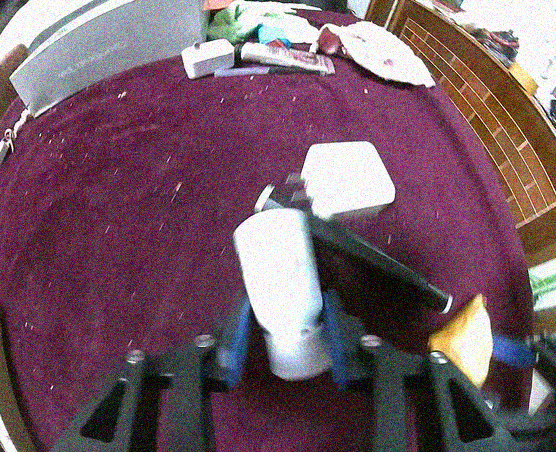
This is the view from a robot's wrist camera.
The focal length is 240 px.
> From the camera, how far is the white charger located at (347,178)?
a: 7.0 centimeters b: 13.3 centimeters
b: 13.3 centimeters
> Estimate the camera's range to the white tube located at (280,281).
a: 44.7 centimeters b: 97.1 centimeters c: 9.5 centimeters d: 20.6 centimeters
c: 9.5 centimeters
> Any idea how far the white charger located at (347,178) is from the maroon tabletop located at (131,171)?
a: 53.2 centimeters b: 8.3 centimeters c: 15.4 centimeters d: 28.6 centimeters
c: 15.4 centimeters
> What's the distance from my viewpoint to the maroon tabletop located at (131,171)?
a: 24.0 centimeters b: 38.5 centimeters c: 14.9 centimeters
c: 14.9 centimeters
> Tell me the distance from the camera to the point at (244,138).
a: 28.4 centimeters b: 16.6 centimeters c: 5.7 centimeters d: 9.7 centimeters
b: 16.6 centimeters
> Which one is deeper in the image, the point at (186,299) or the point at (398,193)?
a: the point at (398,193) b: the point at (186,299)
a: the point at (398,193)
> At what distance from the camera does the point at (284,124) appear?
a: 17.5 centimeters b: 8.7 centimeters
a: 17.5 centimeters
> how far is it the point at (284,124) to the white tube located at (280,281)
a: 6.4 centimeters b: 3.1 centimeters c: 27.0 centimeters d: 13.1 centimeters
d: 13.1 centimeters
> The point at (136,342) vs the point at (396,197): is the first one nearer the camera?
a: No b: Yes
b: Yes
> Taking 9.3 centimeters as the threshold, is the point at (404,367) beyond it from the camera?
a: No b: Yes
a: No
